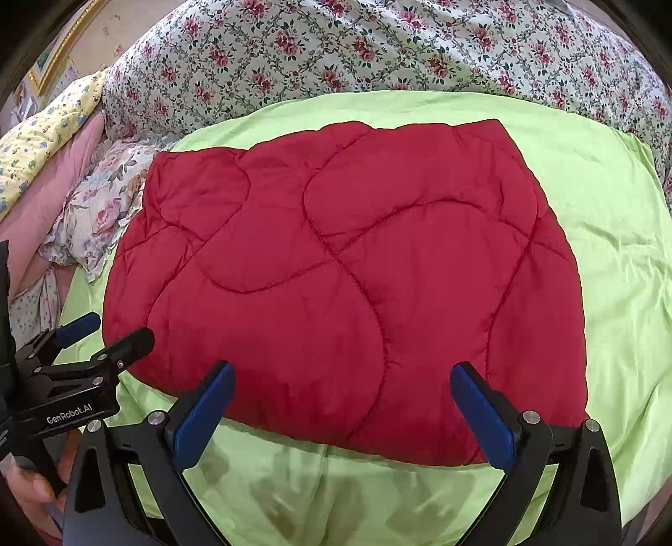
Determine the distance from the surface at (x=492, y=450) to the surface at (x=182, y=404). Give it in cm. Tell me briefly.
About 10.9 cm apart.
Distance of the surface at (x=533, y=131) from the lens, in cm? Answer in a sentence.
I'd say 29.9 cm.
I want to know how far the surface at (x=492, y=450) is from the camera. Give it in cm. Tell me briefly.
6.5 cm, roughly.
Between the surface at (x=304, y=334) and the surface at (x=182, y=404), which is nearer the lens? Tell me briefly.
the surface at (x=182, y=404)
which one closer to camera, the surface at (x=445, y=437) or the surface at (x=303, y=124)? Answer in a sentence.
The surface at (x=445, y=437) is nearer the lens.
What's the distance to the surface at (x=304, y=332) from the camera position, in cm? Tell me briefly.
Depth: 15.2 cm.
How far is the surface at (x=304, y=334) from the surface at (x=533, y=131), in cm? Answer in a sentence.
They're about 49.8 cm apart.
